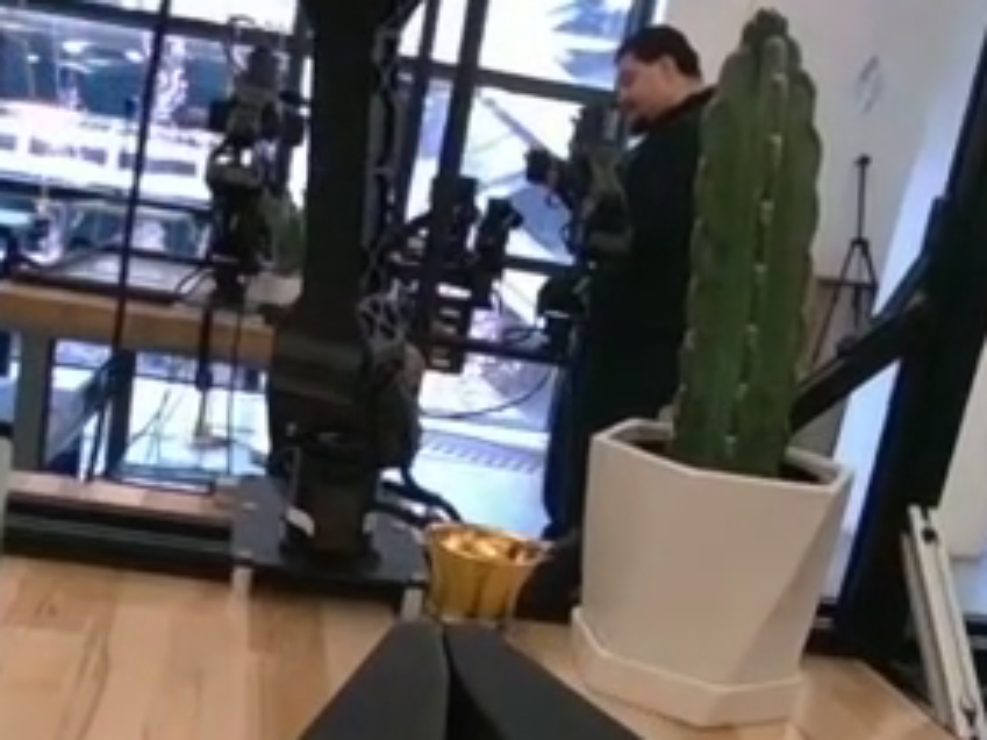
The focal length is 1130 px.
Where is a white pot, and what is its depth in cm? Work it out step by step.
Location: (709, 542)
Opposite edges: (670, 713), (719, 473)
Size in the image = √((719 - 670)² + (713 - 473)²) = 245 px
Real size ≈ 14.0 cm
Depth = focal length × real size / size in the image = 1130 × 14.0 / 245 = 64.6 cm
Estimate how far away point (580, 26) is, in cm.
464.0
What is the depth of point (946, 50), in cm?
446.9
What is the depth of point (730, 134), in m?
0.61
